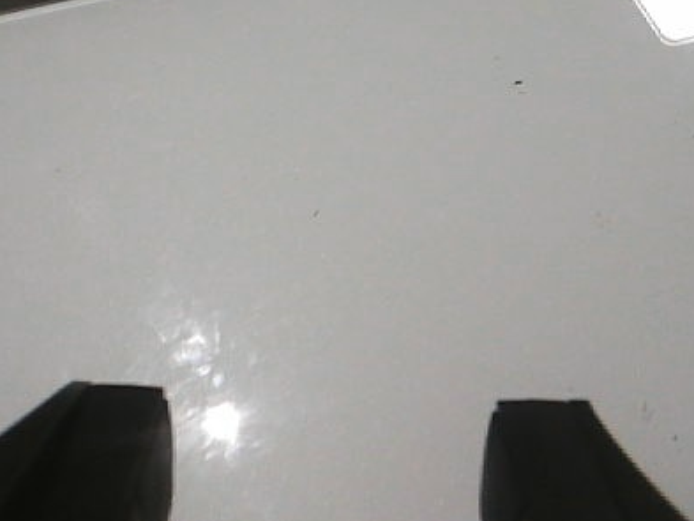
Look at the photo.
- please estimate depth for pixel (451,490)
Answer in a sentence.
- Pixel (451,490) sits about 16.6 inches away.
- Between pixel (362,237) and pixel (46,191), what's the distance? Answer in a sentence.
- I'd say 8.2 inches.
- Say the depth of pixel (304,302). Tell me briefly.
- Maybe 19.3 inches.
- How far apart are pixel (15,113) and pixel (451,490) in real space, point to point? Tell me briefly.
- Roughly 15.4 inches.
- For this image, determine the depth of pixel (276,156). Tell me briefly.
- Depth: 21.9 inches.
- From where this photo was taken, how far away is pixel (15,113)? Answer in a sentence.
- I'd estimate 23.4 inches.
- How far back from the lens is pixel (601,191)? Answer in a sentence.
- The depth is 20.5 inches.
